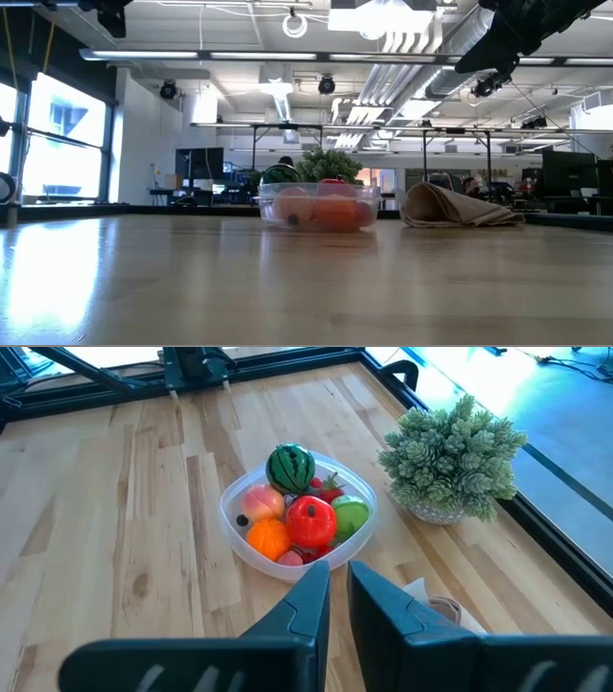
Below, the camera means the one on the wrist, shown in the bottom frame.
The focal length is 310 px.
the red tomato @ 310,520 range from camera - 37cm
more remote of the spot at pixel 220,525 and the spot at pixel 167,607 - The spot at pixel 220,525
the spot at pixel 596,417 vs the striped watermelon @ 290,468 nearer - The striped watermelon @ 290,468
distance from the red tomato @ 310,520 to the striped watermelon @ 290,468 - 8cm
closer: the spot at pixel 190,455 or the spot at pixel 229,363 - The spot at pixel 190,455
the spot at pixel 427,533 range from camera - 43cm
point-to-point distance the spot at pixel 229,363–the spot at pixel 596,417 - 302cm
